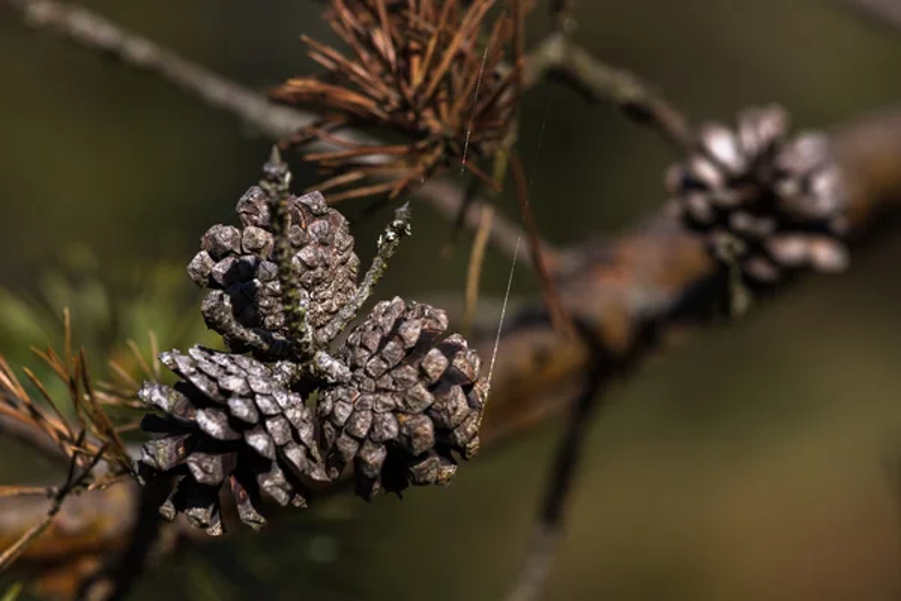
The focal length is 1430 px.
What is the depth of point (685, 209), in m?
0.388
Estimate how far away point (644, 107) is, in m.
0.365
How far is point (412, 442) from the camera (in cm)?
25.5
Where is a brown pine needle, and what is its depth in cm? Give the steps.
Location: (476, 269)
Opposite edges: (464, 335), (487, 206)
Span in pixels = √((487 - 464)² + (335 - 206)²) = 131 px
Actual span ≈ 3.0 cm
Distance = focal length × actual span / span in pixels = 1430 × 3.0 / 131 = 32.7 cm
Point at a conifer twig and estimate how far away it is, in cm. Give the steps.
Location: (607, 86)
Opposite edges: (535, 48), (693, 135)
Span in pixels = √((693 - 535)² + (135 - 48)²) = 180 px
Actual span ≈ 4.4 cm
Distance = focal length × actual span / span in pixels = 1430 × 4.4 / 180 = 35.0 cm
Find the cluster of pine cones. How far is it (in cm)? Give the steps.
Location: (286, 395)
Opposite edges: (144, 383), (478, 371)
Span in pixels = √((478 - 144)² + (383 - 371)²) = 334 px
Actual span ≈ 6.0 cm
Distance = focal length × actual span / span in pixels = 1430 × 6.0 / 334 = 25.7 cm
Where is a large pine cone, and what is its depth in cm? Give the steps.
Location: (403, 400)
Opposite edges: (370, 498), (428, 305)
Span in pixels = √((428 - 370)² + (498 - 305)²) = 202 px
Actual span ≈ 3.6 cm
Distance = focal length × actual span / span in pixels = 1430 × 3.6 / 202 = 25.5 cm
